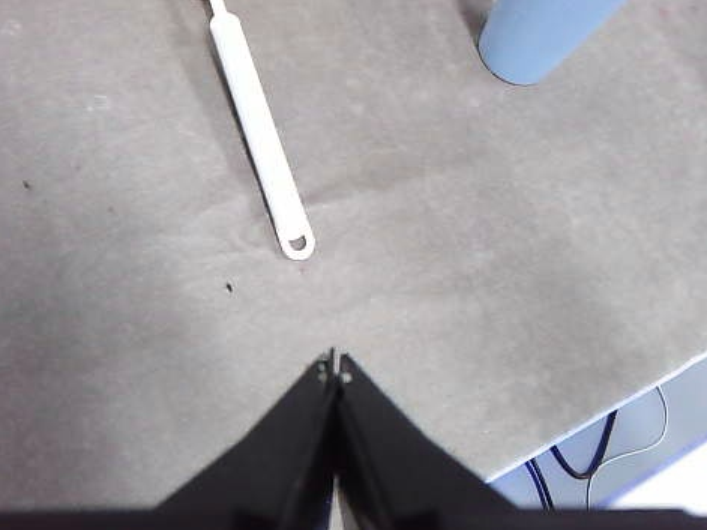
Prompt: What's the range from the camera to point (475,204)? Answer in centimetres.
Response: about 45 cm

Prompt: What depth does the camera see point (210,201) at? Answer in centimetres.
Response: about 39 cm

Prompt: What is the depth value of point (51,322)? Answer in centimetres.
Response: about 34 cm

